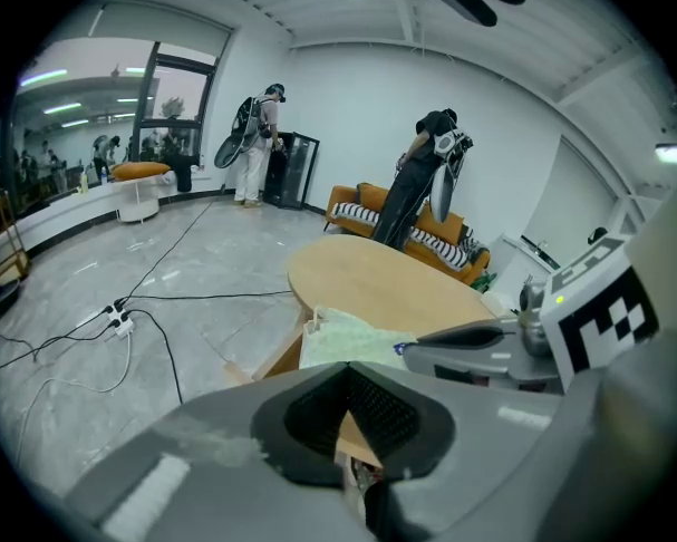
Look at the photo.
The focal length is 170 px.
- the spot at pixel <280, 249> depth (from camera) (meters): 1.27
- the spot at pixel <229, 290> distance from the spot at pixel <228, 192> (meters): 2.27
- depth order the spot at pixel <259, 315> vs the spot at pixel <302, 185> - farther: spot at pixel <302, 185>
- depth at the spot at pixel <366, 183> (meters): 1.95
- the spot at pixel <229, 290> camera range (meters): 0.78
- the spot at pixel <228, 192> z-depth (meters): 2.23
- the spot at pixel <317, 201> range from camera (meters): 2.34
